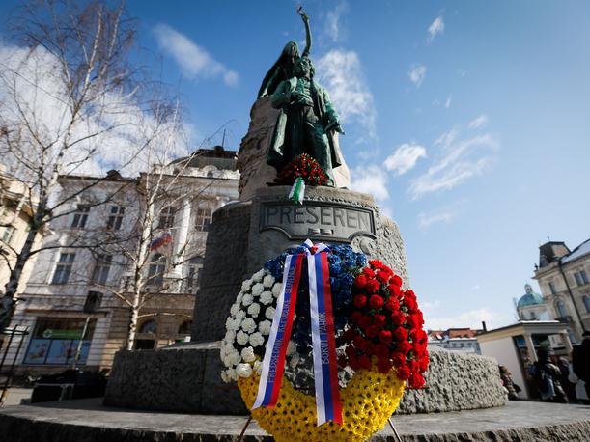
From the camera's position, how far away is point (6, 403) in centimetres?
991

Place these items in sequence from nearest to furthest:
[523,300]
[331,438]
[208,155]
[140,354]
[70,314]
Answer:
[331,438] → [140,354] → [70,314] → [208,155] → [523,300]

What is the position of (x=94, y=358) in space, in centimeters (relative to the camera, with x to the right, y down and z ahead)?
(-1262, 864, 1954)

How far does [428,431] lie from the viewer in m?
1.94

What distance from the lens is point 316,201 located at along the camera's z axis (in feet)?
13.4

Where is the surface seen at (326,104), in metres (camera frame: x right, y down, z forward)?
(0.61, -2.22, 5.87)

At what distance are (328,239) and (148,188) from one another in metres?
10.3

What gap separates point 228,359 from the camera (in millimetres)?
1739

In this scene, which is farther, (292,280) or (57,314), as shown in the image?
(57,314)

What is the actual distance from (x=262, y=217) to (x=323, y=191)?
3.08 feet

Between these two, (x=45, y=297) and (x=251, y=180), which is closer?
(x=251, y=180)

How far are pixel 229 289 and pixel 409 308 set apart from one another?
2.79m

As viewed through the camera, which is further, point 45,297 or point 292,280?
point 45,297

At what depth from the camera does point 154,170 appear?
44.7 feet

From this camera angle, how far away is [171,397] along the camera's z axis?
281 centimetres

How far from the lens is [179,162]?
14.9 m

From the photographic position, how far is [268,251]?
3.79 meters

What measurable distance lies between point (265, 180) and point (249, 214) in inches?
73.9

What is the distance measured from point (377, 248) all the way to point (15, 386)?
2349cm

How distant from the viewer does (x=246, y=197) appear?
6484 millimetres

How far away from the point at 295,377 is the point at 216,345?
925 millimetres

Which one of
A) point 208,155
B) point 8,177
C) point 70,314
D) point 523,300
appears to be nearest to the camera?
point 8,177

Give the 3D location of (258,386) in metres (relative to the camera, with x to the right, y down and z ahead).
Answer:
(-0.20, 0.90, 1.68)
